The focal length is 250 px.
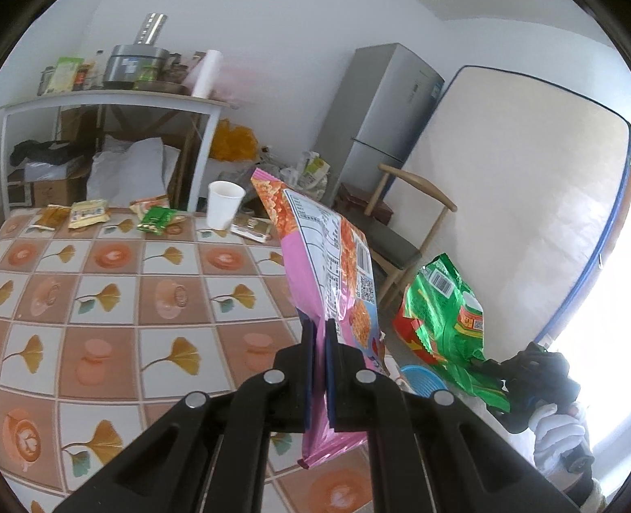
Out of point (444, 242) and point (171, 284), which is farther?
point (444, 242)

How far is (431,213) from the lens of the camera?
1.44 meters

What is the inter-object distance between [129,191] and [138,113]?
2.450 feet

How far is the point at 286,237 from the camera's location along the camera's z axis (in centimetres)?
13.8

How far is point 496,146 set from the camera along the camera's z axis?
108.5cm

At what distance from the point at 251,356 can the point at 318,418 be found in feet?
0.69

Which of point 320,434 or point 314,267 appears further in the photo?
point 314,267

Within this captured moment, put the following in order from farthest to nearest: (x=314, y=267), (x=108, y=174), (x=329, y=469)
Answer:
(x=108, y=174) → (x=329, y=469) → (x=314, y=267)

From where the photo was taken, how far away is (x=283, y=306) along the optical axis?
14.97 inches

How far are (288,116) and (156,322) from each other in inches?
80.29

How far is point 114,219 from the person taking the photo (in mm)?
372

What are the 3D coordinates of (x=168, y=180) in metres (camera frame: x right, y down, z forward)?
(-0.856, -0.453, 1.245)

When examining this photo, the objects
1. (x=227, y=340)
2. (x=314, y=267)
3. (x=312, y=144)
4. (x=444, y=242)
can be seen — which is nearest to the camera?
(x=314, y=267)

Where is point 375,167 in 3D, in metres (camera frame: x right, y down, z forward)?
(0.447, -0.673, 1.768)

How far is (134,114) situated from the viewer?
4.037ft

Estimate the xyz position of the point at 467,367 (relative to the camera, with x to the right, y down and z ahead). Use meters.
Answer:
(0.169, 0.120, 0.221)

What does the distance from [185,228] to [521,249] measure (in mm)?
1367

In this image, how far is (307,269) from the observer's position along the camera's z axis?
0.421 feet

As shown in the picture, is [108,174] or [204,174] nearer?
[108,174]

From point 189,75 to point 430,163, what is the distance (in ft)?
4.87

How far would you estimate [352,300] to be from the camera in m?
0.15

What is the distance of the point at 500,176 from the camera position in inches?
42.01

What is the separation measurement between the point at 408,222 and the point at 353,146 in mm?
648
